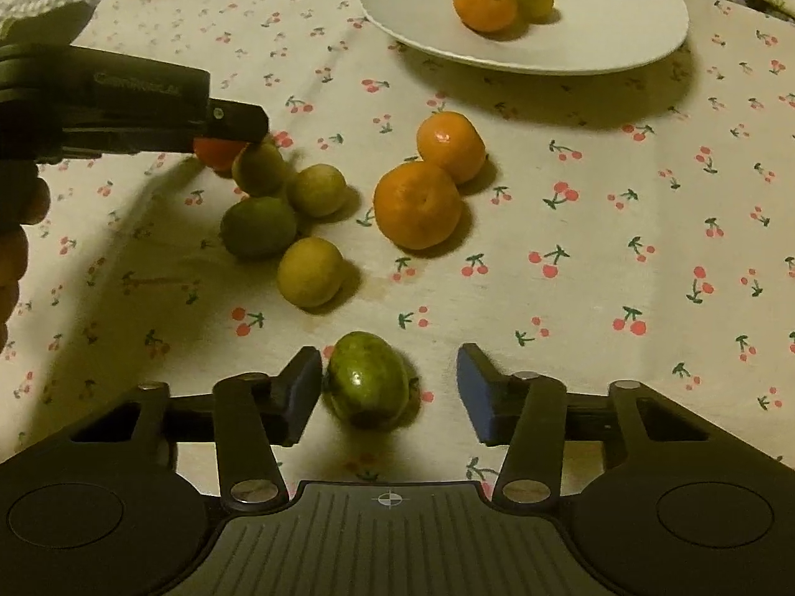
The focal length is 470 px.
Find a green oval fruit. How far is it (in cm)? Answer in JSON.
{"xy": [367, 374], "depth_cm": 15.0}
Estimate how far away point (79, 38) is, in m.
0.420
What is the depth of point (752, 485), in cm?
4.7
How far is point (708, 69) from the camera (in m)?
0.240
